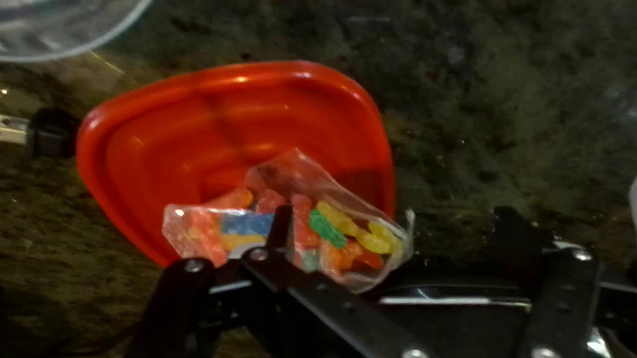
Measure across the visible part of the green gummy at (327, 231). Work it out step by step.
True size ≈ 2.7 cm
Edge pixels: (309, 213), (343, 247)
Size in the image = √((343 − 309)² + (247 − 213)²) = 48 px
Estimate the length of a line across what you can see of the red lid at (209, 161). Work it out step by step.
True size ≈ 15.1 cm
Edge pixels: (87, 189), (382, 124)
Size in the image = √((382 − 87)² + (189 − 124)²) = 302 px
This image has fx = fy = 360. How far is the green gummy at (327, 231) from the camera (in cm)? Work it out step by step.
Depth = focal length × true size ÷ size in the image = 360 × 2.7 ÷ 48 = 20.3 cm
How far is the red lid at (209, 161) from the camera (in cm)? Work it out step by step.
Depth = focal length × true size ÷ size in the image = 360 × 15.1 ÷ 302 = 18.0 cm
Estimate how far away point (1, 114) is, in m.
0.183
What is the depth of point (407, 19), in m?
0.150
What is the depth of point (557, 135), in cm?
18.9
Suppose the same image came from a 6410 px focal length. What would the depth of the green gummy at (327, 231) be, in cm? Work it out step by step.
Depth = focal length × true size ÷ size in the image = 6410 × 2.7 ÷ 48 = 360.6 cm
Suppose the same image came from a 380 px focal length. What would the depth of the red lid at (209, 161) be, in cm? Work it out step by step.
Depth = focal length × true size ÷ size in the image = 380 × 15.1 ÷ 302 = 19.0 cm
